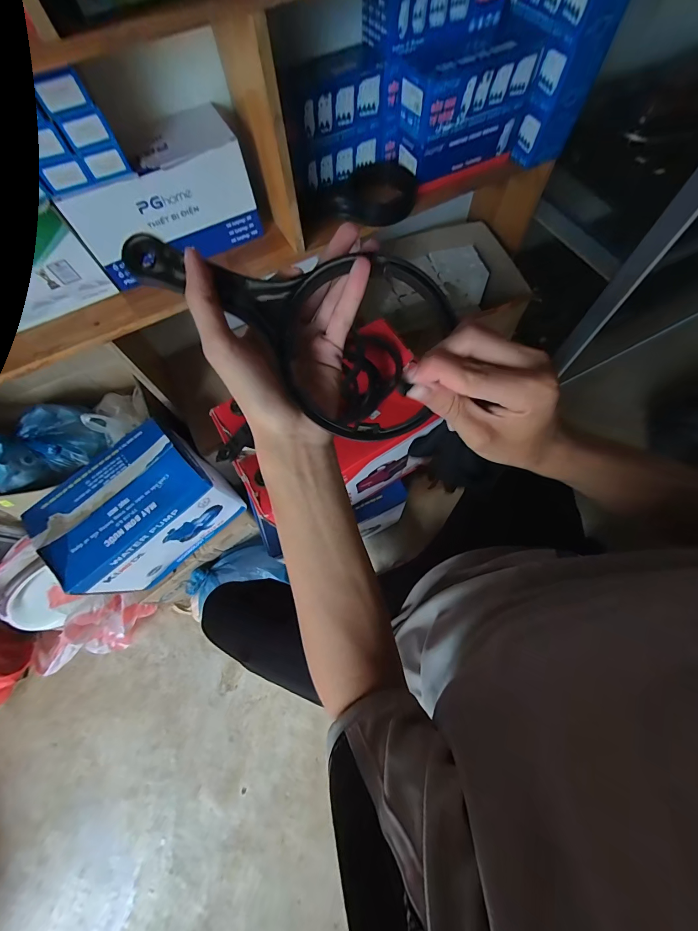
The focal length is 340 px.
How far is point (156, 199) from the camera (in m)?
0.528
